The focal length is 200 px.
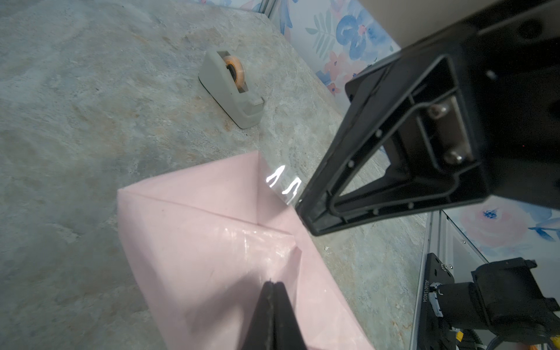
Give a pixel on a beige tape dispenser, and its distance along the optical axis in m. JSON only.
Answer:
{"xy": [230, 87], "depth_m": 0.305}

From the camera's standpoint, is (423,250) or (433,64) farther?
(423,250)

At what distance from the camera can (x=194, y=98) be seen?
0.308m

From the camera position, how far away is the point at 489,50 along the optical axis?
7.1 cm

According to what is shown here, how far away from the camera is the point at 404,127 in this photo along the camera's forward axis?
3.50 inches

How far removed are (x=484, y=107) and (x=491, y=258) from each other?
753 mm

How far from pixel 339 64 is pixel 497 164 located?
1.963ft

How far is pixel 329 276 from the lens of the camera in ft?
0.369

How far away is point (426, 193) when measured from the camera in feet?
0.291

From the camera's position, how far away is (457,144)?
8.1cm

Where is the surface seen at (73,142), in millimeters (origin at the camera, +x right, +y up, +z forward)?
(-208, 36, 203)

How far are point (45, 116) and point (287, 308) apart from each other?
0.291 metres

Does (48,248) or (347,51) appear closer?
(48,248)

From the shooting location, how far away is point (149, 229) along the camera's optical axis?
0.286 ft

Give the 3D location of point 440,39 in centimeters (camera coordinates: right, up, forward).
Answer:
(6.4, 5.1, 7.6)

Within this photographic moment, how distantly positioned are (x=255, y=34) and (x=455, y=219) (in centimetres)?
73.7

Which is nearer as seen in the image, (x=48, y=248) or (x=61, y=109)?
(x=48, y=248)

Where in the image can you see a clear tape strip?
[281, 184]

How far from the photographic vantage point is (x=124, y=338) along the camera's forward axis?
15.8cm
